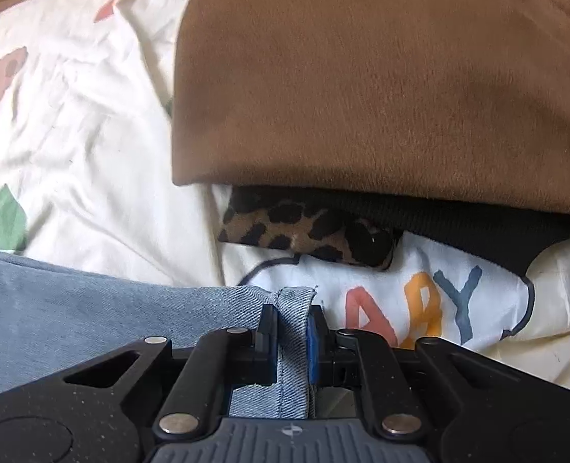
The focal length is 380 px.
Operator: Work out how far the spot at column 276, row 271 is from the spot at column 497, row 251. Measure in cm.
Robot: 11.7cm
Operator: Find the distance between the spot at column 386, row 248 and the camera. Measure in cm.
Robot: 18.6cm
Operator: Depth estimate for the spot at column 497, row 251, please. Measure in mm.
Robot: 172mm
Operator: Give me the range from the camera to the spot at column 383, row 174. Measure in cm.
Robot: 15.6cm
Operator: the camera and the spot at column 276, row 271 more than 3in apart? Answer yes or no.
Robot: Yes
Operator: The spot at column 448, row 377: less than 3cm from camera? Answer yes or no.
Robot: No
